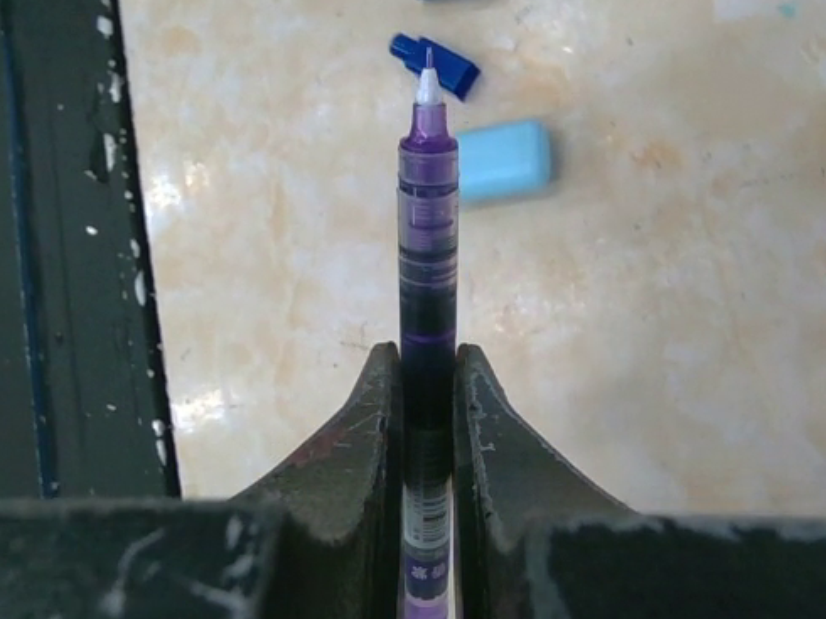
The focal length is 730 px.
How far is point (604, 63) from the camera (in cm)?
24.6
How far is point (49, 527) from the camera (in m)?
0.034
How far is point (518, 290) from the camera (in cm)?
24.7
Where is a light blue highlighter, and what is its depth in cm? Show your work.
Pixel: (506, 162)
Edges: (498, 125), (509, 195)
Size in the image = √((509 - 498)² + (195 - 125)²) = 71 px
Actual size ≈ 2.3 cm
Distance = focal length · actual size / size in the image = 730 · 2.3 / 71 = 23.6 cm
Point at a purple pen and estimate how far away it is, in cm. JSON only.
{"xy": [427, 196], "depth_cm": 10.3}
